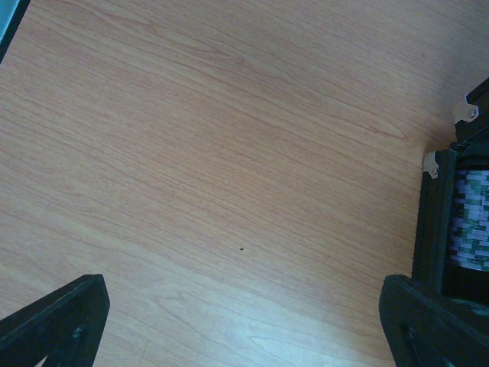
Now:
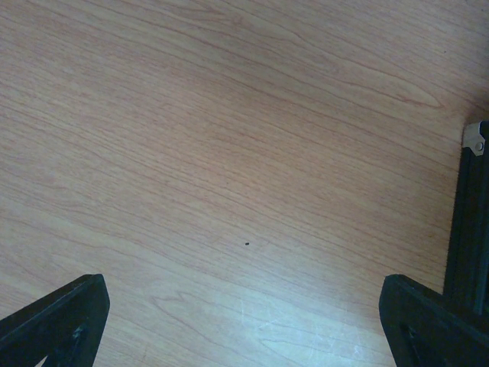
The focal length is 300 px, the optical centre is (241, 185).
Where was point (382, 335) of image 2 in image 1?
[358, 334]
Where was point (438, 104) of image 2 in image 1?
[403, 135]
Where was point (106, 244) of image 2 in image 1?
[116, 246]
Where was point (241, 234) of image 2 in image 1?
[236, 240]
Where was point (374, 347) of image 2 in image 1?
[351, 345]
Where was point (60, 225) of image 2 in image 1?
[76, 229]
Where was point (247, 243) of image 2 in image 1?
[241, 249]
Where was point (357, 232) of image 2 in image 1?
[337, 241]
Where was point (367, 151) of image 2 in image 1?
[345, 172]
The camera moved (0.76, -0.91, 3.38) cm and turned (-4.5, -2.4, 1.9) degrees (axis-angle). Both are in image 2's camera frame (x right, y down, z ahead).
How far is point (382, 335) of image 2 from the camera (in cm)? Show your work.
Match in image 1: (358, 334)
Lens distortion: small
With the camera's turn undone = (358, 334) rotated by (4.5, 2.4, -1.9) degrees = (373, 304)
Disparity in y = 304 - 335 = -31 px
Pixels from centre = 304 - 185 = 119 px
Depth = (focal length * move down - pixels from centre * move ahead) / disparity = (300 * (-0.91) - 119 * 3.38) / (-31) = (-273 - 402.22) / (-31) = -675.22 / (-31) = 21.8 cm
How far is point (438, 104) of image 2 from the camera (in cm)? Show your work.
Match in image 1: (403, 135)
Lens distortion: small
With the camera's turn undone = (403, 135) rotated by (4.5, 2.4, -1.9) degrees = (420, 103)
Disparity in x = 420 - 438 = -18 px
Pixels from centre = 420 - 241 = 179 px
Depth = (focal length * move right - pixels from centre * move ahead) / disparity = (300 * 0.76 - 179 * 3.38) / (-18) = (228 - 605.02) / (-18) = -377.02 / (-18) = 20.9 cm
